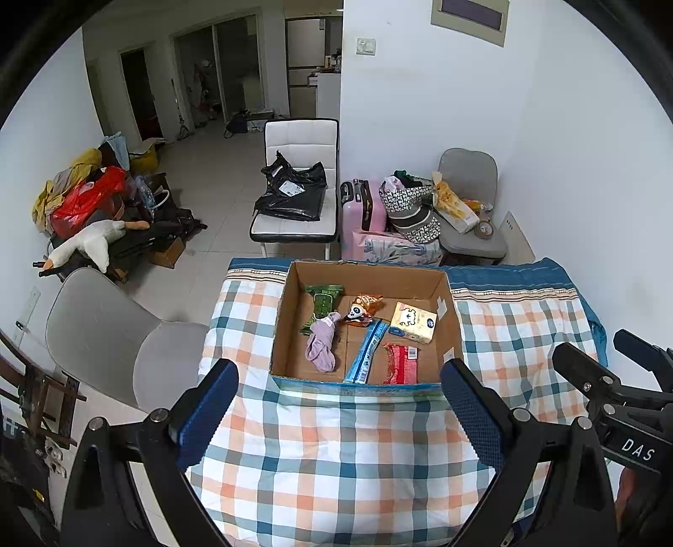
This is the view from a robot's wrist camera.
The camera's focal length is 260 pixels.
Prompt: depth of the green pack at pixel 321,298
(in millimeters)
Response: 543

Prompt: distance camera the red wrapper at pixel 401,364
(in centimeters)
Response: 47.4

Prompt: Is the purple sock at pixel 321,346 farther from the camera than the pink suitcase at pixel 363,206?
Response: Nope.

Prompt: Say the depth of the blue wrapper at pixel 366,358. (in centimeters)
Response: 49.7

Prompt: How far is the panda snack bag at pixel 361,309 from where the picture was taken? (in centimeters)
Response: 53.4

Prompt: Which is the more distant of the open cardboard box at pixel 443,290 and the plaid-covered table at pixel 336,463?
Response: open cardboard box

